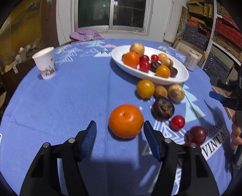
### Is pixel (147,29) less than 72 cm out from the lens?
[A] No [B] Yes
[A] No

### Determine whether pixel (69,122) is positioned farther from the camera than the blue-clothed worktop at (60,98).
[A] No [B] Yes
[A] No

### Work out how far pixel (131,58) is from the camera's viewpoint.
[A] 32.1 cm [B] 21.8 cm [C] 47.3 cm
[B] 21.8 cm

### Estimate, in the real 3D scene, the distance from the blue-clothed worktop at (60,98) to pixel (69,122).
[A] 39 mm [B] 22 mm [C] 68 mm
[C] 68 mm

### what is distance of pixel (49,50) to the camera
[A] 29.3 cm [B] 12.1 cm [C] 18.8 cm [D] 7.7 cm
[C] 18.8 cm

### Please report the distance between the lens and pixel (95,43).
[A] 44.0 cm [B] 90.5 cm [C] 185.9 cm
[A] 44.0 cm

